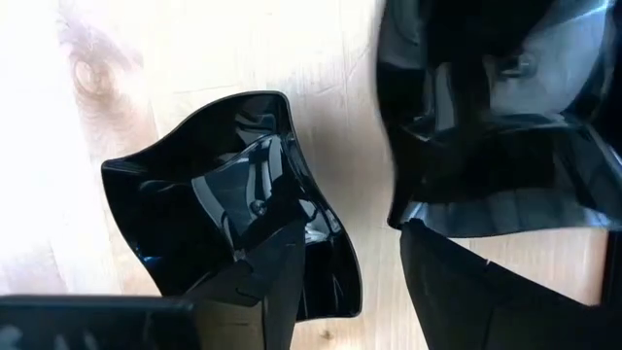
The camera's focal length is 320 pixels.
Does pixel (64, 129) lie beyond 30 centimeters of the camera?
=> no
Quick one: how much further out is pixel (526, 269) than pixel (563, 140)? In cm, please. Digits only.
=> 2.5
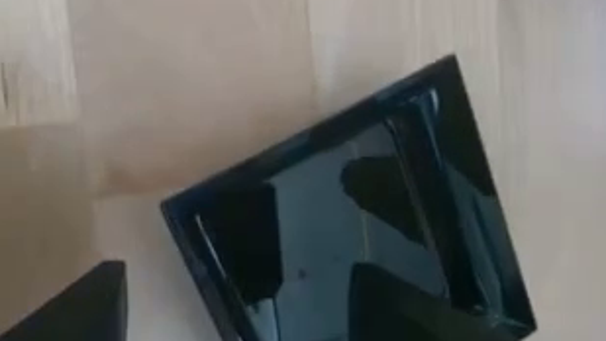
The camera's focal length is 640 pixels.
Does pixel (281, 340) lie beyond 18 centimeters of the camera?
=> no
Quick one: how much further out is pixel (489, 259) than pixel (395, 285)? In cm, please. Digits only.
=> 3.0
